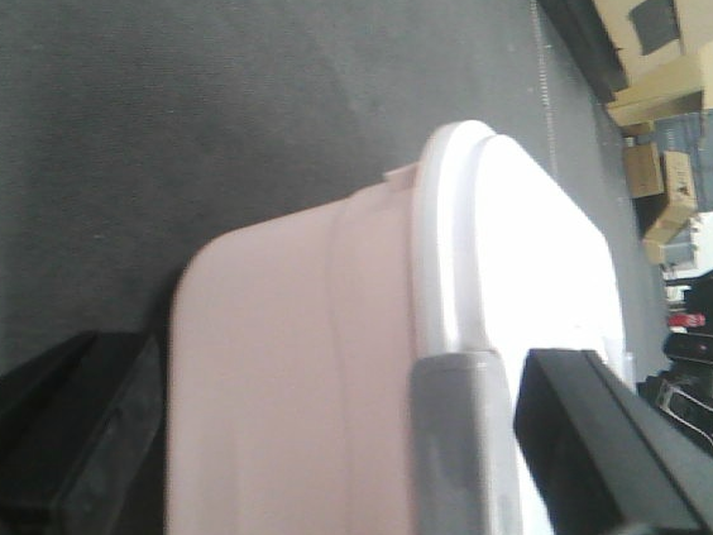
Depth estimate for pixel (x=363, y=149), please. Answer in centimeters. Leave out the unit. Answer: 42.7
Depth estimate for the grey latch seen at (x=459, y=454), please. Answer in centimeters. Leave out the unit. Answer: 13.8
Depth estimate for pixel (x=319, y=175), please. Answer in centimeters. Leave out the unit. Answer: 37.1
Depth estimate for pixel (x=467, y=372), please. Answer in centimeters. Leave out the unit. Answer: 13.7
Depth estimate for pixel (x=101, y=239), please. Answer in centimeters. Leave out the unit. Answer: 23.2
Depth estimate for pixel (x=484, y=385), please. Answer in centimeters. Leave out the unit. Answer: 13.8
